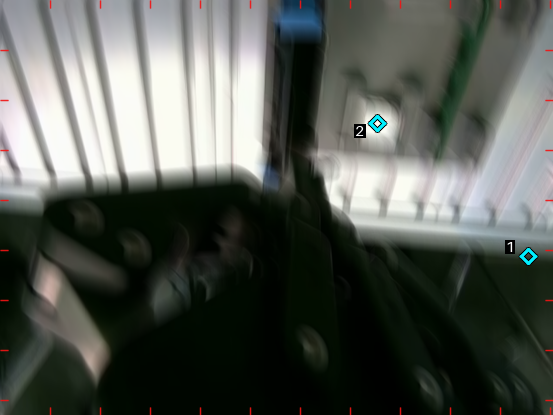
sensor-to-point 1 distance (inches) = 49.6
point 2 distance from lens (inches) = 11.9
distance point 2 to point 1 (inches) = 51.5
